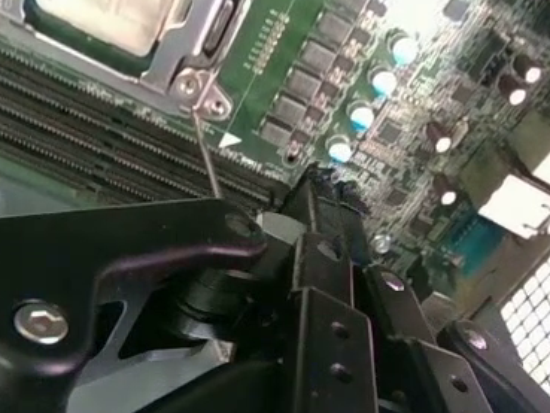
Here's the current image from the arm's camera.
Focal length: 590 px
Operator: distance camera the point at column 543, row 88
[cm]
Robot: The depth is 20.0 cm.
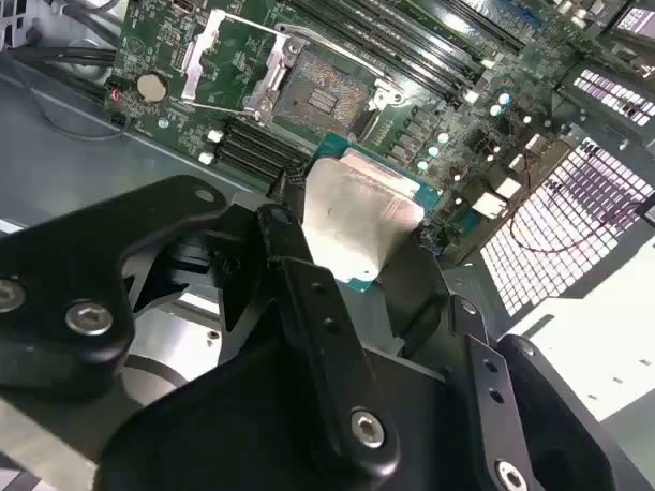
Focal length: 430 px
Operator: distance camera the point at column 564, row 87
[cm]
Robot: The depth is 29.7 cm.
